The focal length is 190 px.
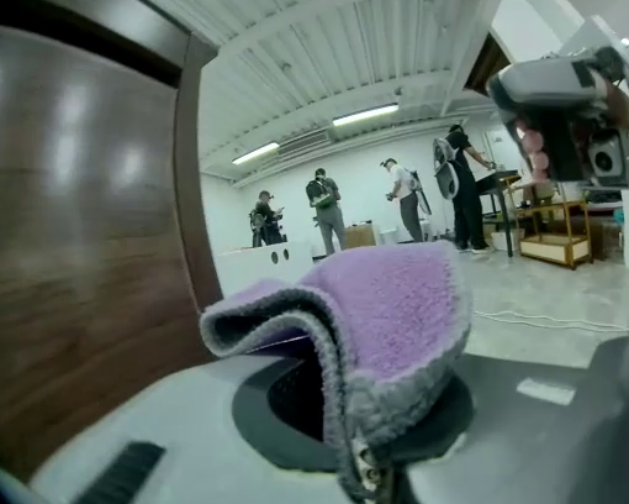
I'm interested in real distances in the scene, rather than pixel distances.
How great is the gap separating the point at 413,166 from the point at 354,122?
1706 millimetres

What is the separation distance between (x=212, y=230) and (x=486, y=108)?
7.165m

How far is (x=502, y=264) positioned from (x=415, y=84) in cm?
307.0

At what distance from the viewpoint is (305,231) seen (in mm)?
4937

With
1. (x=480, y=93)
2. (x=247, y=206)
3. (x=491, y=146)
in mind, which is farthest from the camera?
(x=247, y=206)

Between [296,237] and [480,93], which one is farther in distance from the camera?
[296,237]

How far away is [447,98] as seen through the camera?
2307 mm

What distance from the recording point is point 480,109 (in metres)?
2.440

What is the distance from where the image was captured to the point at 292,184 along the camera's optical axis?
4856 millimetres

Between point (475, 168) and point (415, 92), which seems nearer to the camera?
point (415, 92)

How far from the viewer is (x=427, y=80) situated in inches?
79.06

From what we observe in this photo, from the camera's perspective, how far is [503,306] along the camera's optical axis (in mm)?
687

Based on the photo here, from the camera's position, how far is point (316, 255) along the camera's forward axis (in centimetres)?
493.1

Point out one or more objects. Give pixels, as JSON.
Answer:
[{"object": "cloth", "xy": [373, 306]}, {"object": "wood door", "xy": [52, 240]}]

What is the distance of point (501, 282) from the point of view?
3.054ft

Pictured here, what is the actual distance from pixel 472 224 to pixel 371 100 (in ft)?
9.421

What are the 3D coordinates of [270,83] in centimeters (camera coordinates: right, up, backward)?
(-74.8, 250.6, -221.0)

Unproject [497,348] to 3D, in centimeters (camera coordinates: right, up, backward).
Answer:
(70.1, -40.2, -48.2)
